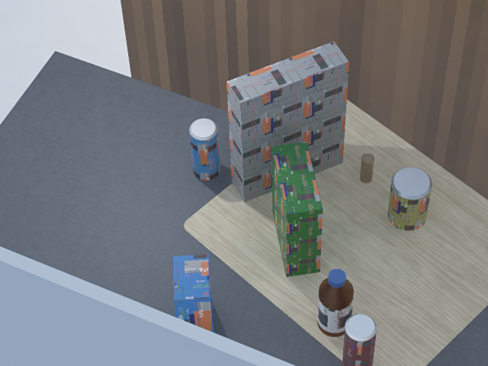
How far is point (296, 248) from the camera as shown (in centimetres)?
228.6

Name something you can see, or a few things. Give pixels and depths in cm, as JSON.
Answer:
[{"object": "can", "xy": [359, 341], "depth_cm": 212.7}]

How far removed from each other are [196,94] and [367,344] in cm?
112.5

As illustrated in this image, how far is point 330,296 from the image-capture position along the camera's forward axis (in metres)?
2.190

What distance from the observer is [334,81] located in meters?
2.298

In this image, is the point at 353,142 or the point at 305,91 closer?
the point at 305,91

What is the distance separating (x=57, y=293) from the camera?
176.2 centimetres

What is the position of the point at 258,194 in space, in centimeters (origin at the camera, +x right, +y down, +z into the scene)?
(2.7, 2.1, 245.9)

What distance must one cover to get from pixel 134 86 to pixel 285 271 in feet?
1.814

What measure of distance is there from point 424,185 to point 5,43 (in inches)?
66.83

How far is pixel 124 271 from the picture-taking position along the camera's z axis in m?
2.375

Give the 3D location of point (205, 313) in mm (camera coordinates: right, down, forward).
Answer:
(-66, 223, 2190)

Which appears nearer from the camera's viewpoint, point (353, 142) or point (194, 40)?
point (353, 142)

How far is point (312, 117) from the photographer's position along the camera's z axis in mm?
2352

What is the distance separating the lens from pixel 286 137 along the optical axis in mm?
2362

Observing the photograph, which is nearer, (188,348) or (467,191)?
(188,348)

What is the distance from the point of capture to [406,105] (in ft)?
9.149

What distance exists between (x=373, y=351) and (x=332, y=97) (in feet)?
1.544
